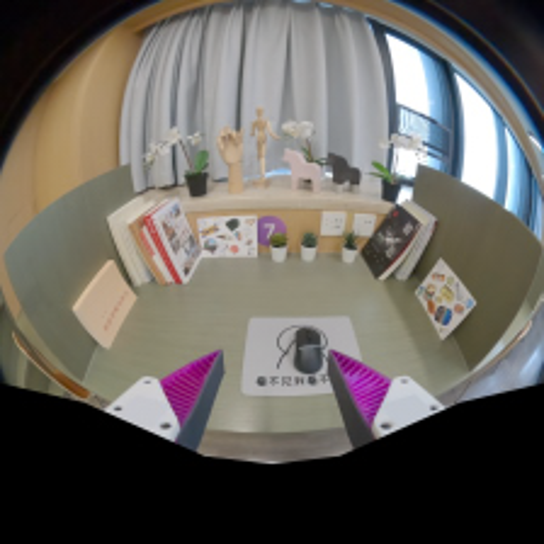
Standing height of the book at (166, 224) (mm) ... 229
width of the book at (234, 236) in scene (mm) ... 129
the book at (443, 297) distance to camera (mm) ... 451
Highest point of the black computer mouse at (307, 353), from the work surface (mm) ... 42
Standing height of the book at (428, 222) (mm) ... 234
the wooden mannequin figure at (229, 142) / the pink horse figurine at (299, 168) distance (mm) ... 258
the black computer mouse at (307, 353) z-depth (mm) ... 394
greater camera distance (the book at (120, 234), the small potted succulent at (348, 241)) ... small potted succulent
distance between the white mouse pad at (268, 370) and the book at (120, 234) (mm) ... 559
